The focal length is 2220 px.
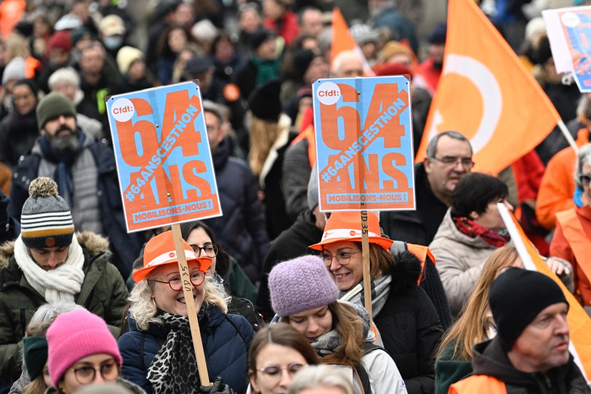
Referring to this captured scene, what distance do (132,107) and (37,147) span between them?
21.6 feet

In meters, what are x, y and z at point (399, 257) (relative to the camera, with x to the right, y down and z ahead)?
(0.59, 0.34, 12.59)

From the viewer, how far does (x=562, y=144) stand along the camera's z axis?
2069 cm

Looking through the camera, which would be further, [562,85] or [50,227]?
[562,85]

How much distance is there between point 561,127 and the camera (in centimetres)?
1725

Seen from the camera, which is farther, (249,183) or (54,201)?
(249,183)

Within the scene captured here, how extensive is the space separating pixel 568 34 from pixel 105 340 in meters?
7.18

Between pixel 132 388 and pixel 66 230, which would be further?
pixel 66 230

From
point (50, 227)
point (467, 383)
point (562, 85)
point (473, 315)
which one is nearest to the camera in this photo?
point (467, 383)

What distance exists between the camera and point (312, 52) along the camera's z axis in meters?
25.8

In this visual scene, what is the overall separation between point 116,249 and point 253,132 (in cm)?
527

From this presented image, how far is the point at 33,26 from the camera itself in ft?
112

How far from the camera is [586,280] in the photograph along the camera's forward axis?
1470cm

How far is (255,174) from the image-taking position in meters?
22.8

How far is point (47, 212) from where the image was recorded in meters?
13.9

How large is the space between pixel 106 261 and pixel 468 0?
622cm

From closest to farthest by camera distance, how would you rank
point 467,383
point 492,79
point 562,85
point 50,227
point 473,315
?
1. point 467,383
2. point 473,315
3. point 50,227
4. point 492,79
5. point 562,85

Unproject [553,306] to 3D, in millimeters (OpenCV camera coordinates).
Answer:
(1077, 458, 9266)

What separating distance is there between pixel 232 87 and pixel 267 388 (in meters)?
18.3

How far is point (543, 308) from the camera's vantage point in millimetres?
9242

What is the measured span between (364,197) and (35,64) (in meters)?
17.3

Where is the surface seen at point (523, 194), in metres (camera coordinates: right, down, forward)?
(2.02, -0.02, 19.64)

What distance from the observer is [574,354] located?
11.0m
